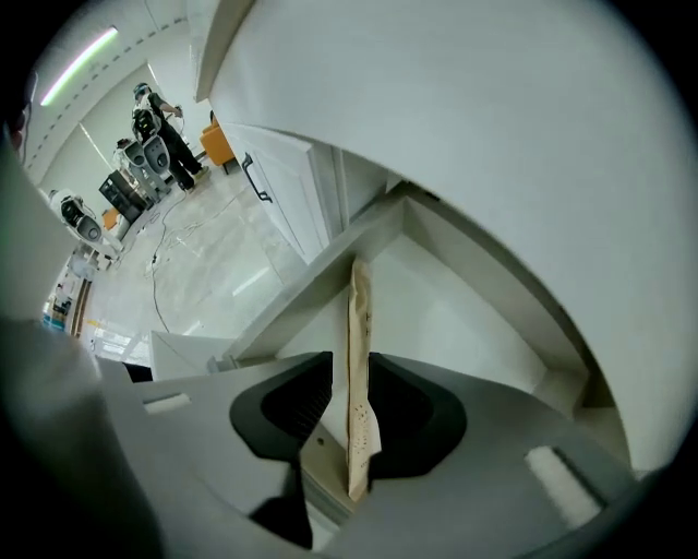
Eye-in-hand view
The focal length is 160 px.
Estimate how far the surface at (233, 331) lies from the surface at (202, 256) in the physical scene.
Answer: Estimated: 65.0 centimeters.
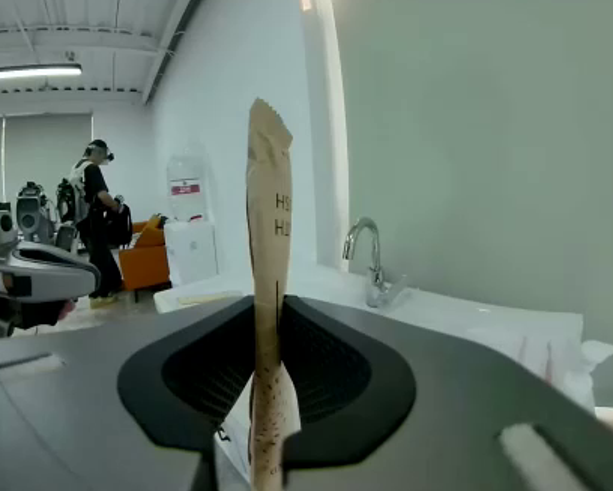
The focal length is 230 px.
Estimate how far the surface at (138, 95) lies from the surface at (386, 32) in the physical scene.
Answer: Estimated: 432.6 centimeters.
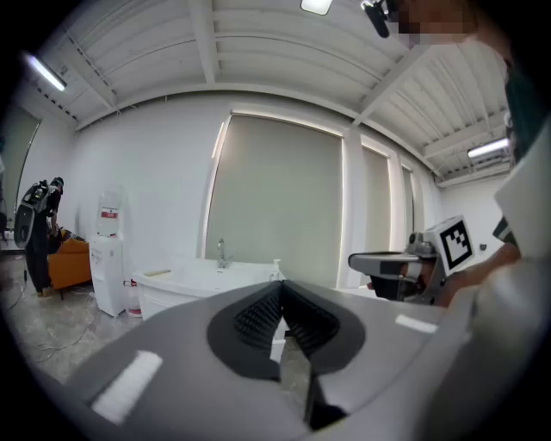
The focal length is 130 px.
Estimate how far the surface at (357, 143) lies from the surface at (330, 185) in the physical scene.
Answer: Estimated: 76.4 centimeters.
